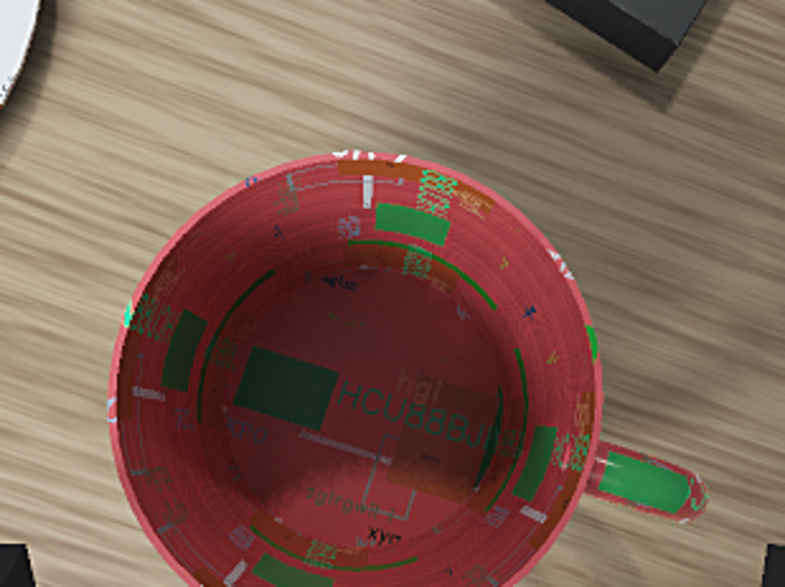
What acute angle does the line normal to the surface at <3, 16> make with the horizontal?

about 69°

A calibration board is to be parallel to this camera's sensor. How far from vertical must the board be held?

about 82°

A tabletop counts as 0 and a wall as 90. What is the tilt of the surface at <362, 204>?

about 87°

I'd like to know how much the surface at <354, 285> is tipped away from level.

about 1°

